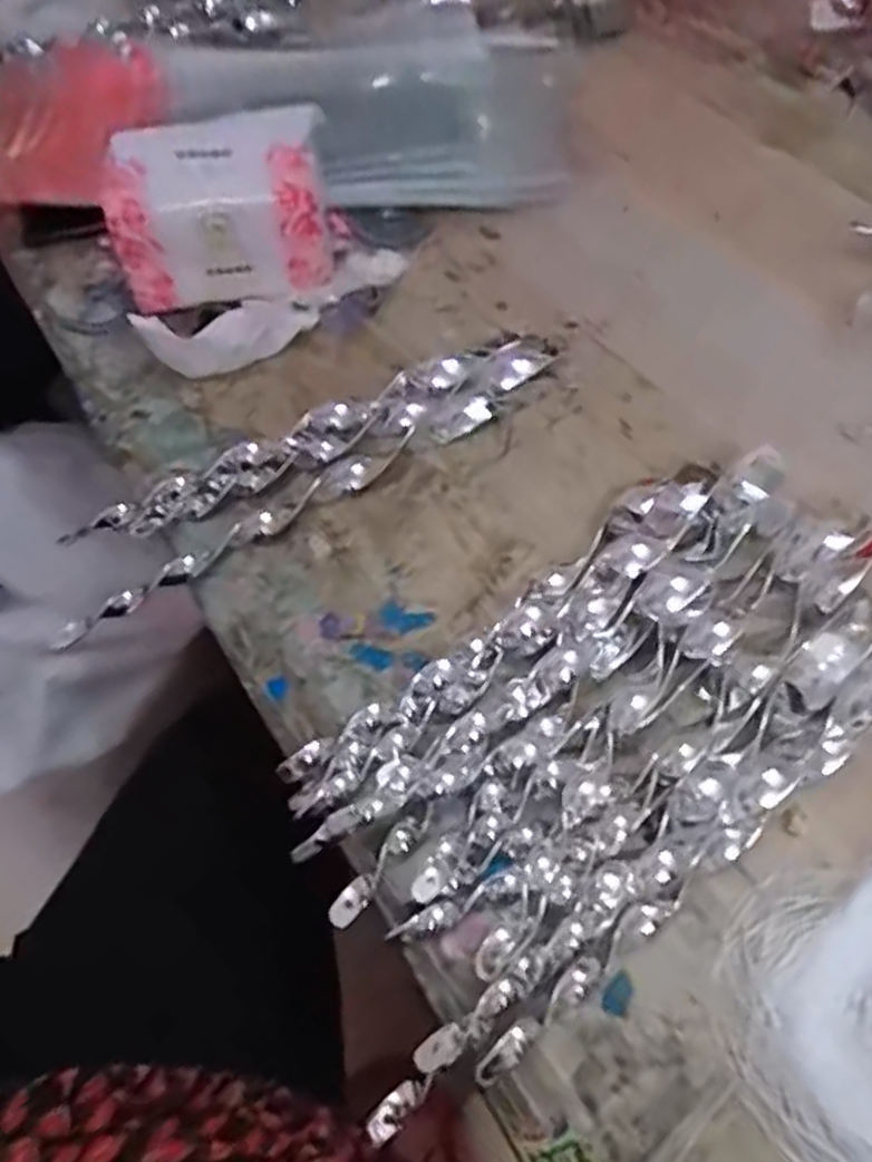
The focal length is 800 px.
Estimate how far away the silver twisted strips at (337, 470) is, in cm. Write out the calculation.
Edges: (64, 631), (543, 374)
Physical size: about 32.0 cm
Size in the image = sqrt((543 - 64)^2 + (631 - 374)^2) = 544 px
Distance = focal length * physical size / size in the image = 800 * 32.0 / 544 = 47.1 cm
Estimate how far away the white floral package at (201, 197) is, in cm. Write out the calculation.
Edges: (106, 225), (325, 197)
Physical size: about 14.6 cm
Size in the image = sqrt((325 - 106)^2 + (225 - 197)^2) = 221 px
Distance = focal length * physical size / size in the image = 800 * 14.6 / 221 = 52.9 cm
